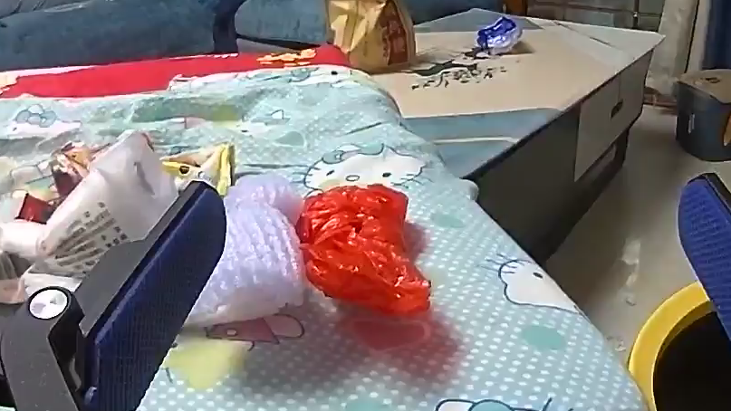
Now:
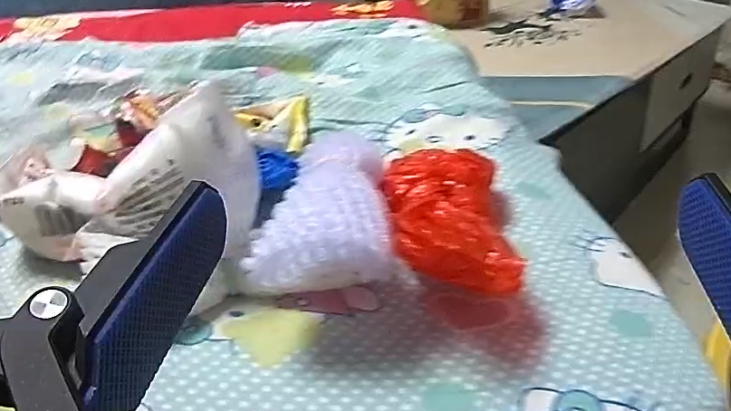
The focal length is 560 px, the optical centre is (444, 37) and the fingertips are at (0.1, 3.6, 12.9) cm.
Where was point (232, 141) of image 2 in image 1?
[157, 185]
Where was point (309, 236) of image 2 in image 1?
[226, 266]
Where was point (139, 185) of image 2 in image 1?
[75, 228]
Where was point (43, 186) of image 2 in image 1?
out of view
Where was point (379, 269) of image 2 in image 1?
[292, 295]
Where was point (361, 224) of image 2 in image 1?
[274, 254]
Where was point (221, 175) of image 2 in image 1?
[148, 216]
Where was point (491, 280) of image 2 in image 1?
[398, 301]
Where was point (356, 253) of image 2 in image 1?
[269, 280]
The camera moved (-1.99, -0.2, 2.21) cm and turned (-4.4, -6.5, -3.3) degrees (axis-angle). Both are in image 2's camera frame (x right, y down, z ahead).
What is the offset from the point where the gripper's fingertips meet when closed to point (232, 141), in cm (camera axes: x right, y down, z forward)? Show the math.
Match in image 1: (157, 185)
Lens distortion: too large to triangulate
Depth by eye ≈ 25.2 cm
Right of the camera ≈ -10.2 cm
Down from the camera ≈ 5.0 cm
From the fingertips = (right, down, depth) - fingertips = (-10.2, 5.0, 25.2) - (0.1, 3.6, 12.9) = (-10.3, 1.4, 12.3) cm
Between the fingers? no
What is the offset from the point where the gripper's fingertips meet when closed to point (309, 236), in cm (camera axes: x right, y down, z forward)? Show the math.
Match in image 1: (226, 266)
Lens distortion: too large to triangulate
Depth by eye ≈ 20.6 cm
Right of the camera ≈ -5.3 cm
Down from the camera ≈ 7.8 cm
From the fingertips = (right, down, depth) - fingertips = (-5.3, 7.8, 20.6) - (0.1, 3.6, 12.9) = (-5.4, 4.2, 7.7) cm
Between the fingers? no
